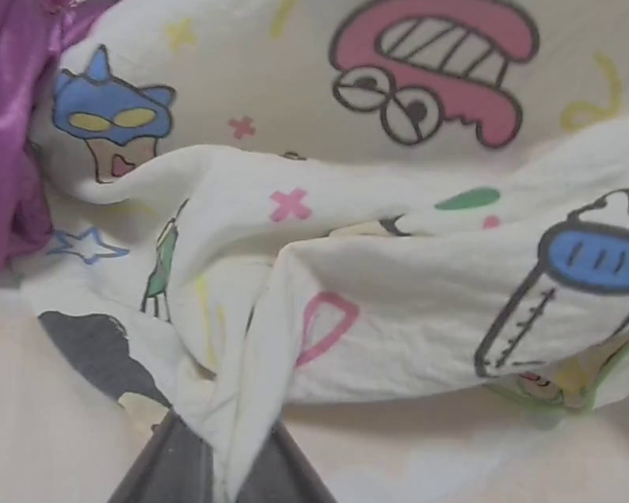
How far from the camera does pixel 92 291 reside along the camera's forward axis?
0.103 meters

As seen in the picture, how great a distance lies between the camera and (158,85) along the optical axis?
8.8 centimetres

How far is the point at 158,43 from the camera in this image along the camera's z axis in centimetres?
8.4

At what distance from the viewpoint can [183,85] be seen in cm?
8.8

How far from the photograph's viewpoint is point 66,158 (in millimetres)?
103

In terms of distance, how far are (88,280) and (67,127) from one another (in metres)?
0.045

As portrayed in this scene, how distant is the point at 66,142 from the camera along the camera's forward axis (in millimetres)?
99

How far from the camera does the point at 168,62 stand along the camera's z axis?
86 millimetres

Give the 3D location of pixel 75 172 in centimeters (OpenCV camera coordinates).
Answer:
(-7.0, -2.2, 10.5)

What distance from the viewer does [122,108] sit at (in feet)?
0.303

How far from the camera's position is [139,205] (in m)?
0.103

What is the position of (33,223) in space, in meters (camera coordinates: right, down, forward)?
(-0.081, -0.006, 0.102)

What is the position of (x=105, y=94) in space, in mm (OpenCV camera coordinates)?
(-53, -40, 91)
